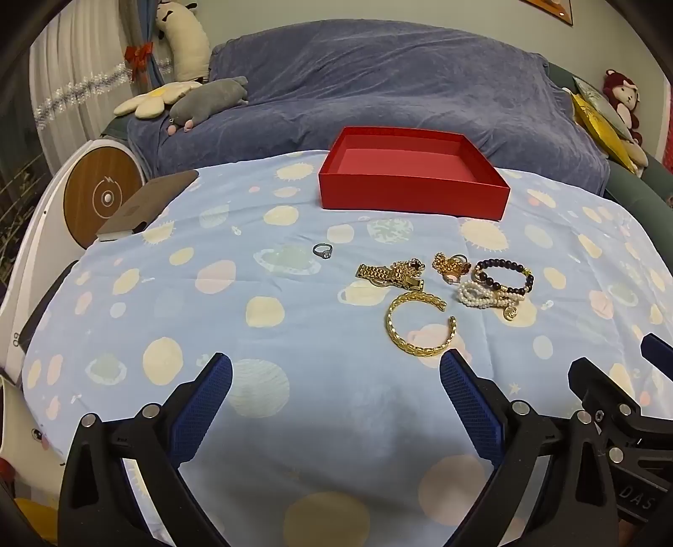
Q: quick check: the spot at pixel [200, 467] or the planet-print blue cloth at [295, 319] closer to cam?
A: spot at pixel [200, 467]
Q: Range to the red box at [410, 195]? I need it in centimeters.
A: 29.0
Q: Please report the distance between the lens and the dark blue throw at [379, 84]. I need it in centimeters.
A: 92.9
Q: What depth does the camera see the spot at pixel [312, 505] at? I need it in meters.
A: 0.114
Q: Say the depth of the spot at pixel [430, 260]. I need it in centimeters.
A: 25.2
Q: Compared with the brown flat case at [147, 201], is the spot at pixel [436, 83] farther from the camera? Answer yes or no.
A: Yes.
